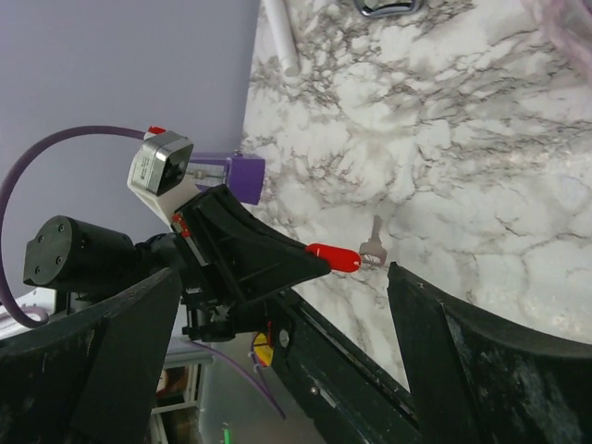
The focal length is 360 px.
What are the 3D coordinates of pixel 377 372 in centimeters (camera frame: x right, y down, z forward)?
(9.3, 17.4, 42.3)

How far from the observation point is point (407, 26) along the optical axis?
1.302 feet

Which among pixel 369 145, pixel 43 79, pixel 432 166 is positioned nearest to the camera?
pixel 432 166

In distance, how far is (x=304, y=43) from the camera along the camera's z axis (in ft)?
1.94

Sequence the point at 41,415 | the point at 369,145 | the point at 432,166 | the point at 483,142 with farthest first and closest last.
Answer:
the point at 369,145 > the point at 432,166 > the point at 483,142 > the point at 41,415

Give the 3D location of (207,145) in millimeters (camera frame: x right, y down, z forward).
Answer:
(-206, -177, 822)

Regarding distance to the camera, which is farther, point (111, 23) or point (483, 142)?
point (111, 23)

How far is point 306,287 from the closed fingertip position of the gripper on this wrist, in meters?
0.41

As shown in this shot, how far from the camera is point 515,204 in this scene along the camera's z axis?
288 millimetres

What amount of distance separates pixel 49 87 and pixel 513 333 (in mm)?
814

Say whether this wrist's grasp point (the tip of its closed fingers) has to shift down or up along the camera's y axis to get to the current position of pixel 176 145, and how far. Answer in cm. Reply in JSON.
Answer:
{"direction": "up", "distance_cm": 8.0}

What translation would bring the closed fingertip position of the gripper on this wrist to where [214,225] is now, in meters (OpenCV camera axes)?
(-0.064, -0.019, 0.154)

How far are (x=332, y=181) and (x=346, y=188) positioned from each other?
0.112 feet

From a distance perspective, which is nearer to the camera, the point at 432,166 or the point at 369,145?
the point at 432,166

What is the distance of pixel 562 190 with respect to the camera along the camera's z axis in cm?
25.9

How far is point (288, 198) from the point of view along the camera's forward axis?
2.022ft

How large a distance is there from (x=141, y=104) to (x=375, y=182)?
21.48 inches

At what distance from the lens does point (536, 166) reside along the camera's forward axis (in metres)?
0.28

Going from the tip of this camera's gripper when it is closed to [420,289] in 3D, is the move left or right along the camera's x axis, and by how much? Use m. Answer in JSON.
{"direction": "right", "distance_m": 0.043}

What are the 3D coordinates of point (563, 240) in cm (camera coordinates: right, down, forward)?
(19.1, 1.2, 25.8)

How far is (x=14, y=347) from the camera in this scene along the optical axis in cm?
7.1

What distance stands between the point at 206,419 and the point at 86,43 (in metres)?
0.91

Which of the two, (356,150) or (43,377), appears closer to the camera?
(43,377)

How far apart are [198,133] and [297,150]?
1.027 feet

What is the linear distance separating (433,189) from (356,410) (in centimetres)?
28.3

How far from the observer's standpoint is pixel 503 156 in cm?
29.8

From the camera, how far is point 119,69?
2.300 ft
